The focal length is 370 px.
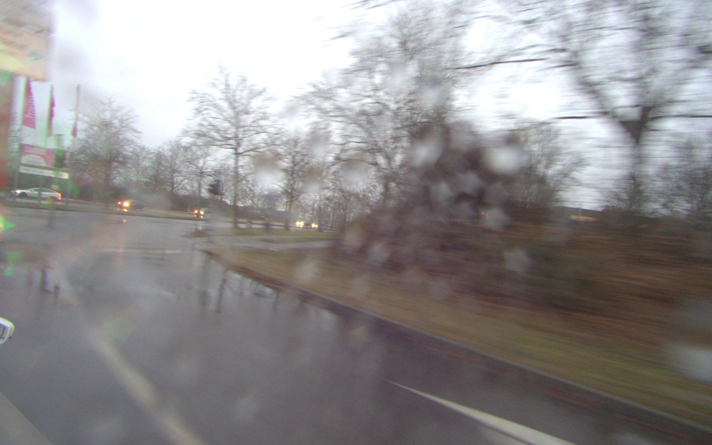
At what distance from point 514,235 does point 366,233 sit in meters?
4.34

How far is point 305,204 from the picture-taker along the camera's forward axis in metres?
25.9

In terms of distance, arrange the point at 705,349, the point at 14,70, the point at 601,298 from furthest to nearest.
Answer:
the point at 14,70 → the point at 601,298 → the point at 705,349

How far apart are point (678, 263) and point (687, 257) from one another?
15.5 inches

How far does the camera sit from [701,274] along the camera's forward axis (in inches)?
291

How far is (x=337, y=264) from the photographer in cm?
1146

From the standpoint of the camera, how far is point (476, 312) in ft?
23.7

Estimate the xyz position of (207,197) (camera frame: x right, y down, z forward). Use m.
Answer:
(-10.55, -2.35, 25.76)

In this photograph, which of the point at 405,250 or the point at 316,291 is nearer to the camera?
the point at 316,291

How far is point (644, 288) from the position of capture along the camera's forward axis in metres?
7.15

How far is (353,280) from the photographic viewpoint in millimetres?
9558

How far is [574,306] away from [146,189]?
278 feet

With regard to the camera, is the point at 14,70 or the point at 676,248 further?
the point at 14,70

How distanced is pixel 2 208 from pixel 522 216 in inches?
576

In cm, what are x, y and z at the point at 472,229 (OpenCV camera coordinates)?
(352, -10, 1124)

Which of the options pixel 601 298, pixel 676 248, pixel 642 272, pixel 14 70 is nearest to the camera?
pixel 601 298

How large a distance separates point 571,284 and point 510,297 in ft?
3.84

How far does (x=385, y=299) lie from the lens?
7.68 metres

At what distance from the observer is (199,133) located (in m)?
29.1

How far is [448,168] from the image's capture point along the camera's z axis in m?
13.4

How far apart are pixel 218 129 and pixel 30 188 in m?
24.2

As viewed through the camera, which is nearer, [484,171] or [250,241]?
[484,171]

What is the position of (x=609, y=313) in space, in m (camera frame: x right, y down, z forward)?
(4.54, 1.41, 6.60)
